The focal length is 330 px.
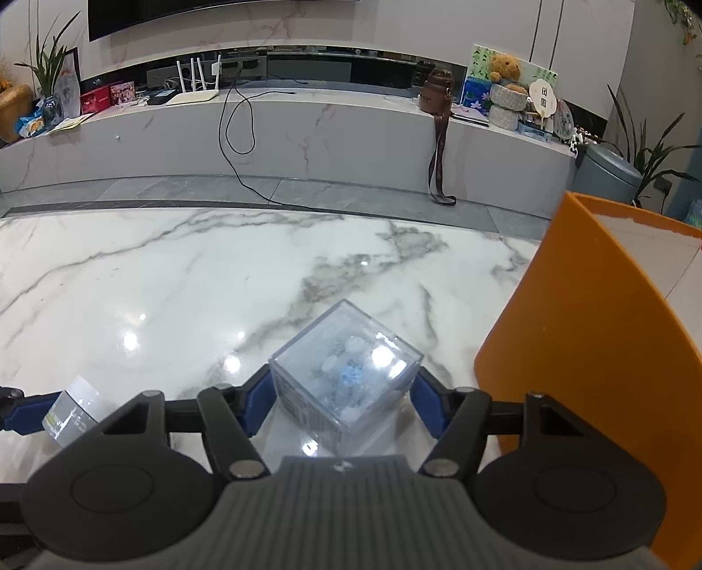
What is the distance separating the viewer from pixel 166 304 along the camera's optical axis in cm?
19.6

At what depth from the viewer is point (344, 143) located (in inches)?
42.04

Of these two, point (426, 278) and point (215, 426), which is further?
point (426, 278)

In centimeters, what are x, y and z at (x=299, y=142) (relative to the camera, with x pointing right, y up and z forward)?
(-17.7, 49.6, 107.1)

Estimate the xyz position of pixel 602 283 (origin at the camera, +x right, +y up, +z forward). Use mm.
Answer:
(85, 1, 89)

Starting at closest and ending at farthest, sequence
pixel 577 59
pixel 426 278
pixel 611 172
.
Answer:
pixel 426 278 < pixel 611 172 < pixel 577 59

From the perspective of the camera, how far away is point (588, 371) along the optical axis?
0.094 m

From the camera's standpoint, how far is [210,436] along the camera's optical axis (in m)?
0.065

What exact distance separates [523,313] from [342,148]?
106.7 cm

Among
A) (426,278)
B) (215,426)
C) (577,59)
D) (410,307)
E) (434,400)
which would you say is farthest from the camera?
(577,59)

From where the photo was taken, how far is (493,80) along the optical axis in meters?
0.984

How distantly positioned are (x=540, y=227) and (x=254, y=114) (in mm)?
1133

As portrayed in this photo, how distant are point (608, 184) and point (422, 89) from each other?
716 millimetres

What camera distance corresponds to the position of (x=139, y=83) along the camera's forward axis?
43.40 inches

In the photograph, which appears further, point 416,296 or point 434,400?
point 416,296

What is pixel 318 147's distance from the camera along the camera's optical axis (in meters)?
1.082

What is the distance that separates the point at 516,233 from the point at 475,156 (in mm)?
309

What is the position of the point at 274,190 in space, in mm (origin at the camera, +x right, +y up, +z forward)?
(-267, 333, 1110)

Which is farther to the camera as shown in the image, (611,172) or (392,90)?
(392,90)

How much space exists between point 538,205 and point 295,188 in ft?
3.078

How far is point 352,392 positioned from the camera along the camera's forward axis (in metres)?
0.108

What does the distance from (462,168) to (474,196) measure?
0.125 metres

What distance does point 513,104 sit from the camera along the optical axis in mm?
972
